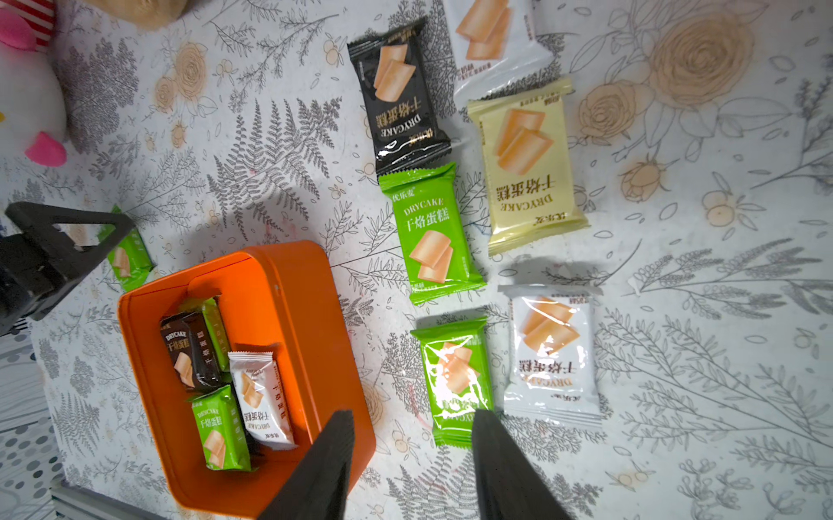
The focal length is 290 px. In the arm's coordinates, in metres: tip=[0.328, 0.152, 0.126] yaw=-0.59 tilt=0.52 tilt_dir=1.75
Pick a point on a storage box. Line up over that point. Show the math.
Storage box: pixel (273, 284)
Spot straight below the gripper: (470, 331)
Error right in the picture ≈ -0.116 m
Error up in the picture ≈ 0.026 m
Picture right, in the arm's axes = (cos(yaw), sin(yaw)) = (cos(-0.59), sin(-0.59)) = (0.831, -0.556)
Picture up, in the arm's axes = (-sin(yaw), cos(yaw)) = (0.556, 0.831)
Move = error right * picture right + error up * picture up = -0.116 * (0.831, -0.556) + 0.026 * (0.556, 0.831) = (-0.082, 0.086) m
Goal = tip + move = (0.328, 0.152) + (-0.082, 0.086) = (0.246, 0.238) m
Length of the move = sqrt((-0.082)^2 + 0.086^2) = 0.119 m
Lined up before moving (within 0.02 m)? 0.119 >= 0.02, so no
